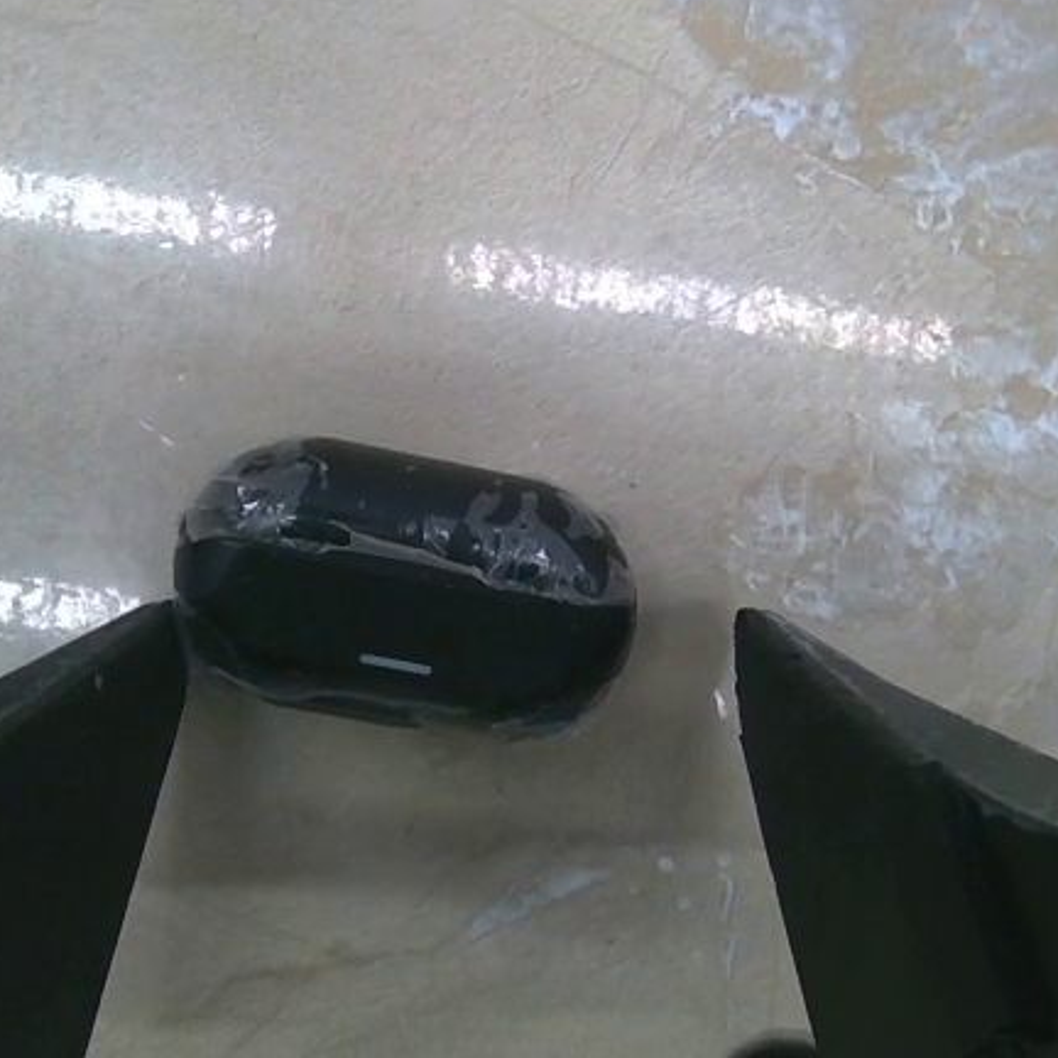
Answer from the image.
Q1. Length of the black pill-shaped case at <363, 581> (longest side)? Roughly is fine.
A1. I make the black pill-shaped case at <363, 581> about 6 cm.

Q2. Determine whether the black pill-shaped case at <363, 581> is narrower than 7 cm. True or false?
A2. true

